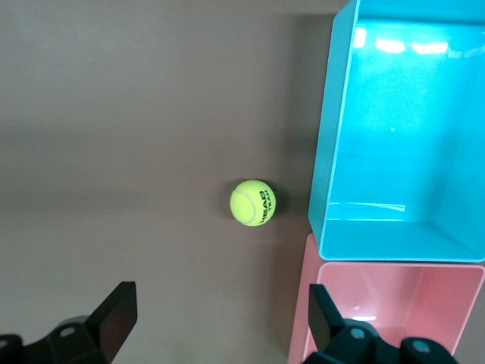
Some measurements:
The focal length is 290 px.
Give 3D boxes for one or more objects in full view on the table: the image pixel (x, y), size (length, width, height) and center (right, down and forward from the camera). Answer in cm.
yellow tennis ball: [253, 202], [6.3, 5.6, 6.0], [1.4, 2.4, 42.6] cm

